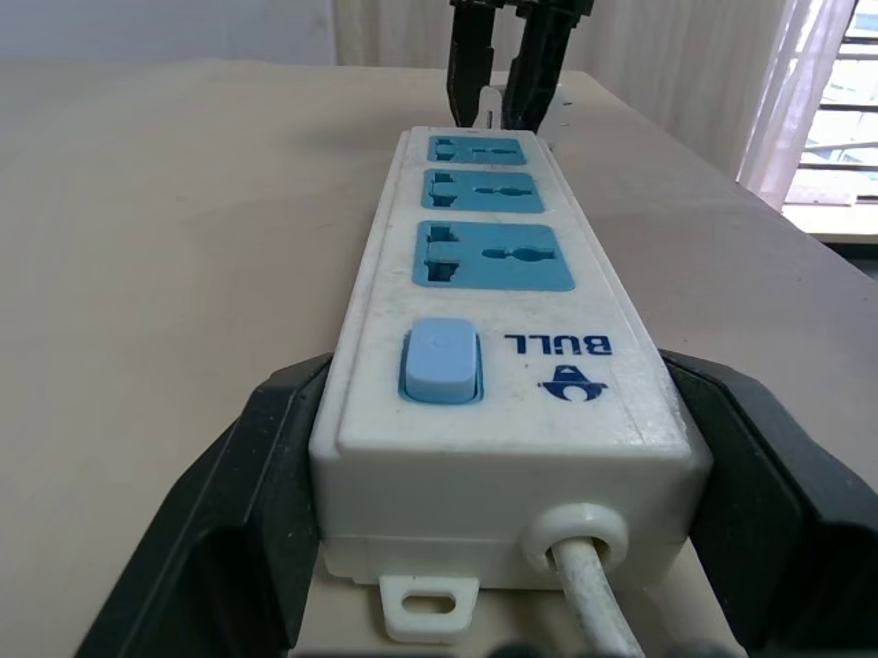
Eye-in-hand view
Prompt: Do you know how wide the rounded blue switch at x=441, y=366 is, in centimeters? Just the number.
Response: 1.1

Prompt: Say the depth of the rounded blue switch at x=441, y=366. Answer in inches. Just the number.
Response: 3.2

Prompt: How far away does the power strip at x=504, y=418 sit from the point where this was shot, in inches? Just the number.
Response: 3.1

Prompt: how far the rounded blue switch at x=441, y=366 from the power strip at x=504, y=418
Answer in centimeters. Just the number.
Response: 1.2

